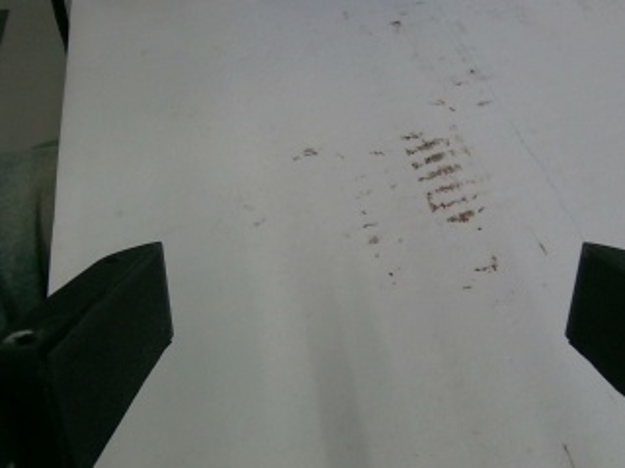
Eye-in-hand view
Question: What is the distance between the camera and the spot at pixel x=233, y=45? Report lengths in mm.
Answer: 329

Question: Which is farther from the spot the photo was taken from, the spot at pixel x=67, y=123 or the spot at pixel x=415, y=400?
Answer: spot at pixel x=67, y=123

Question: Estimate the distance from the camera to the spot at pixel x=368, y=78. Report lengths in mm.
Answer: 304

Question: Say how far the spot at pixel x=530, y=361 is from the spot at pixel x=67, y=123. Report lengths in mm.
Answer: 325

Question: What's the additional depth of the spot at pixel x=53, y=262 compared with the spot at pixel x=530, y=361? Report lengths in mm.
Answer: 44

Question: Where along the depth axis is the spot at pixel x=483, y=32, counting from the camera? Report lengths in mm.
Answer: 322

